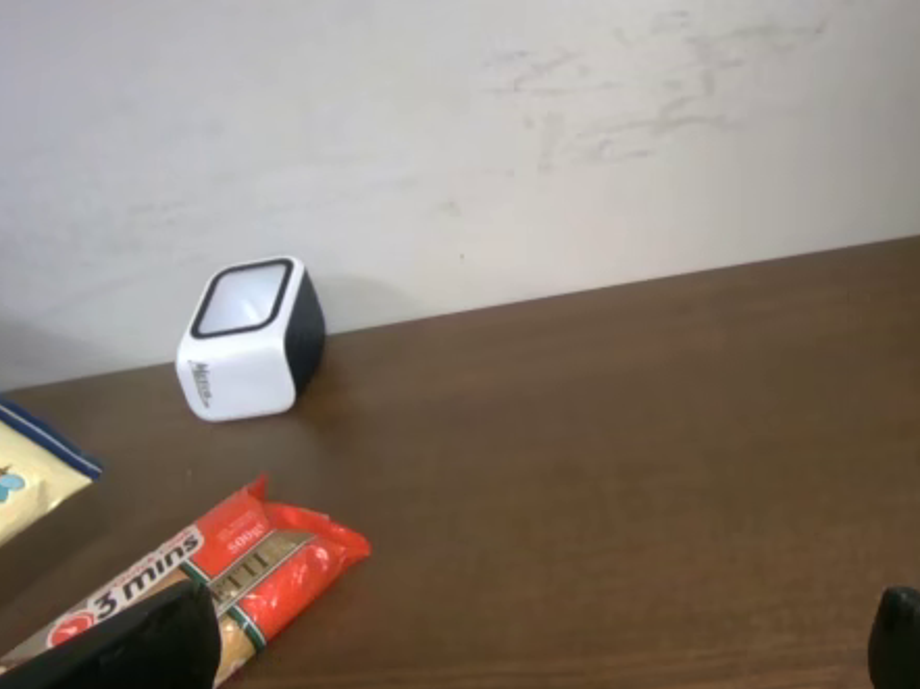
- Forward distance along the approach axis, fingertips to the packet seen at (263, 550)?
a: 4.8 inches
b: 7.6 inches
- b
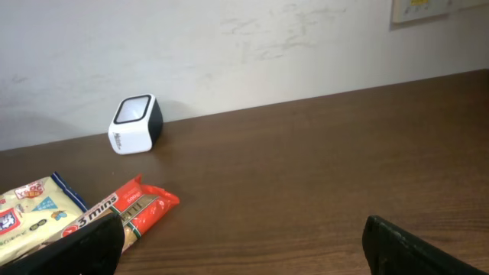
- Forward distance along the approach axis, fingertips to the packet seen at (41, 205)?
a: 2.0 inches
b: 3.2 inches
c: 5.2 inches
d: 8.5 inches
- d
